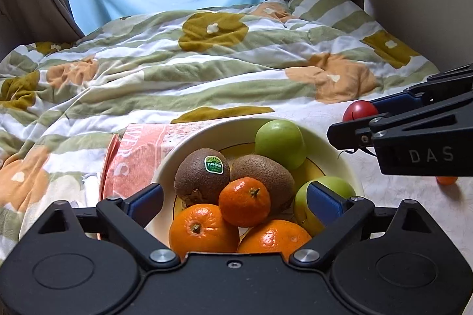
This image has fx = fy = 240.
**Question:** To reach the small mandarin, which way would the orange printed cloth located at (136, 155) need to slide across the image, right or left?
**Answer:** Right.

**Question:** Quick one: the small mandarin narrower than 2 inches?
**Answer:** Yep.

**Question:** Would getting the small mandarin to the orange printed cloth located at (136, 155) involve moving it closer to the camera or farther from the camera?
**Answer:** Farther.

